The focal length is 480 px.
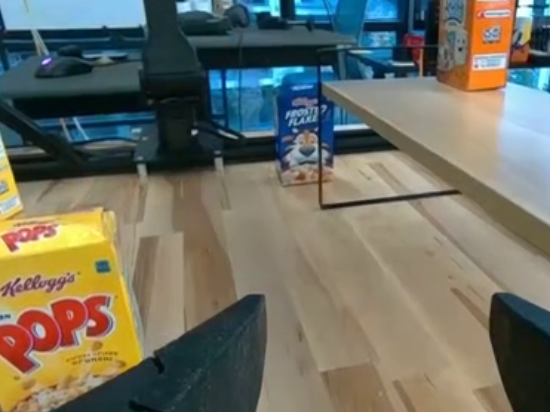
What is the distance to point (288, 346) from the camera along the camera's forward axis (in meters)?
0.350

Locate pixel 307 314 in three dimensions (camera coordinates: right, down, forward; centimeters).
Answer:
(2.7, 8.7, 38.3)

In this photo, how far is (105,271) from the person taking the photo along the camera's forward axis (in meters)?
0.258

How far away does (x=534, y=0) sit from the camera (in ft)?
10.707

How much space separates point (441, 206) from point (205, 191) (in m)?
0.302

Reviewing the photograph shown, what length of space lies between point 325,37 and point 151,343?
0.999 m

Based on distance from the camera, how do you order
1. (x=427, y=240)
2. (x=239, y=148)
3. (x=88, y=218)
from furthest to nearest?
1. (x=239, y=148)
2. (x=427, y=240)
3. (x=88, y=218)

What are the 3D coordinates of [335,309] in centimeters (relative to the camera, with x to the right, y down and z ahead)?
(5.0, 8.4, 38.6)

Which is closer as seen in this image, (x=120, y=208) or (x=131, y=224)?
(x=131, y=224)

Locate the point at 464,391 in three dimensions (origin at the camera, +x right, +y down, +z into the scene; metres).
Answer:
(0.123, 0.120, 0.292)

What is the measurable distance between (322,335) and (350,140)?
0.483m

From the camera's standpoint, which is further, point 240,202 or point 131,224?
point 240,202

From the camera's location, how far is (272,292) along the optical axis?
0.416 m

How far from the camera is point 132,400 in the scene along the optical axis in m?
0.063

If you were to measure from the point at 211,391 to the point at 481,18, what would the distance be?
446 millimetres

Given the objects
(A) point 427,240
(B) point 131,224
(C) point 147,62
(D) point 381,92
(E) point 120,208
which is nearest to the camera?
(D) point 381,92

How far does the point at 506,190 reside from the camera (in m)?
0.217

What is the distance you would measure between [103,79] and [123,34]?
2384 mm

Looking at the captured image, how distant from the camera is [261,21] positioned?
4.718ft

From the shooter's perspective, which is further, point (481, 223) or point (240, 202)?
point (240, 202)

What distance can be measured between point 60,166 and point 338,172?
394 mm

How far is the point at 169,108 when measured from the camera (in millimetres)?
711

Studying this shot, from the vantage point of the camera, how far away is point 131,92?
3.371 ft
